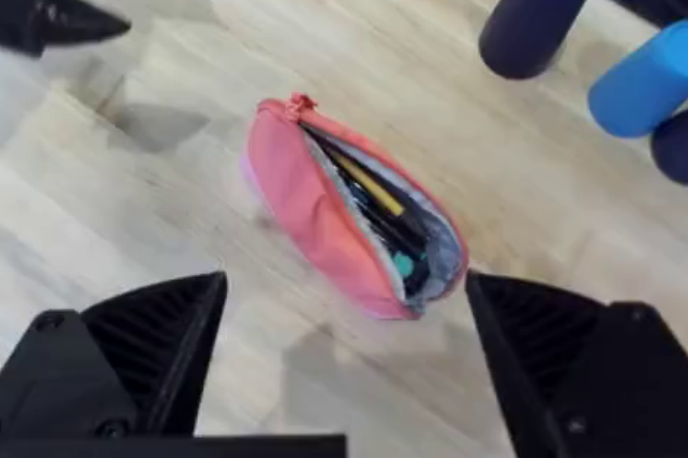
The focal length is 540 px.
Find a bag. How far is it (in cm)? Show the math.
Pixel: (333, 223)
Opposite edges: (253, 120), (443, 296)
Size in pixels = √((443 − 253)² + (296 − 120)²) = 259 px
True size ≈ 22.3 cm
Depth = focal length × true size / size in pixels = 540 × 22.3 / 259 = 46.5 cm
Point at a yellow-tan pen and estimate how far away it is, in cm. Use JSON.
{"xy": [366, 183], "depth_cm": 46.2}
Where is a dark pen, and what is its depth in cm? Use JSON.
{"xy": [393, 227], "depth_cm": 47.1}
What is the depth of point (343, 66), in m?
0.536
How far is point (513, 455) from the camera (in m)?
0.464
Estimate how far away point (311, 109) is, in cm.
43.1
